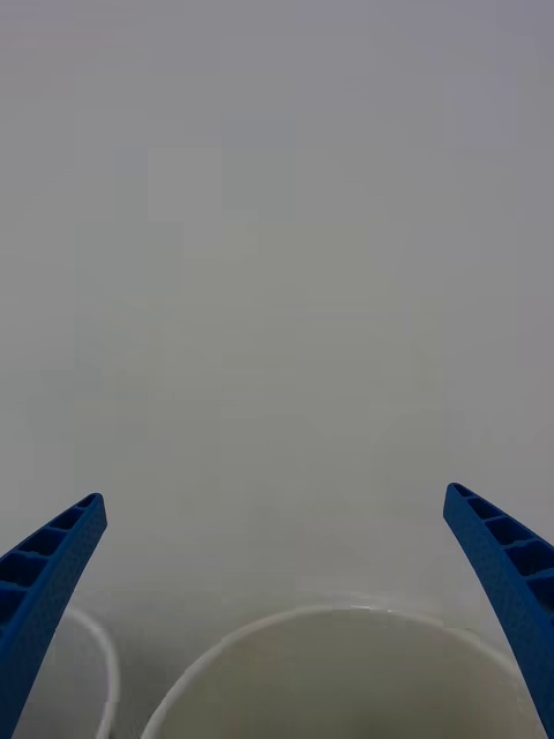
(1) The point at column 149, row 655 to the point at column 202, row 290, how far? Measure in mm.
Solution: 276 millimeters
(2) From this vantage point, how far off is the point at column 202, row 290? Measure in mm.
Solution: 300 millimeters
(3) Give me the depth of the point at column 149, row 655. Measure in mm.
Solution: 340 millimeters
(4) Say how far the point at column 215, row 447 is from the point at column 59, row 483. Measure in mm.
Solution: 129 millimeters
